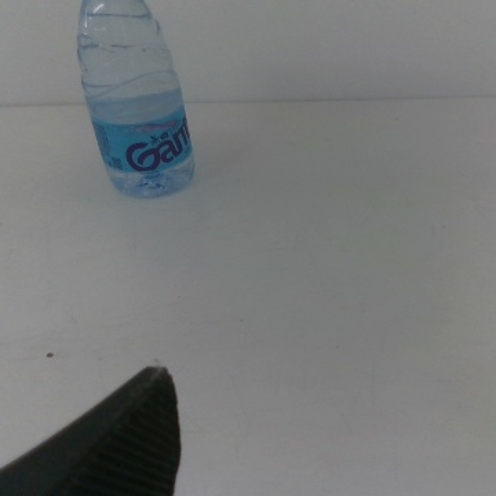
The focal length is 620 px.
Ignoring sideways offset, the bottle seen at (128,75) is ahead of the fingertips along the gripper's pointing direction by 33.8 cm.
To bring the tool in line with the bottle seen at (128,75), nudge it left.
